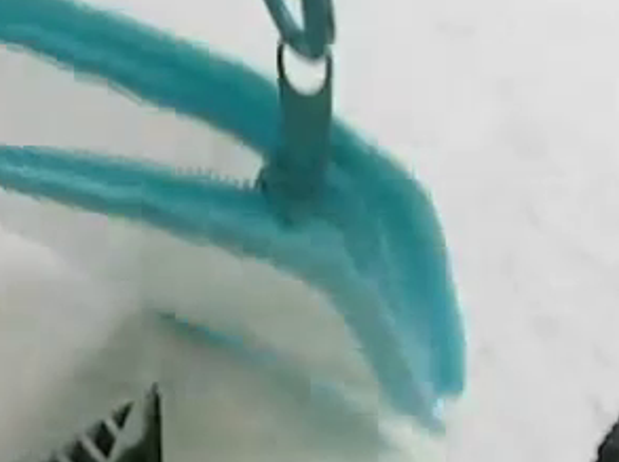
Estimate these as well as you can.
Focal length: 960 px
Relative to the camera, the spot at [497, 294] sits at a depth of 14.1in.
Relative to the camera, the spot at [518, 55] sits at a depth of 15.9in.
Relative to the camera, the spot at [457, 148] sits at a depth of 15.0in.
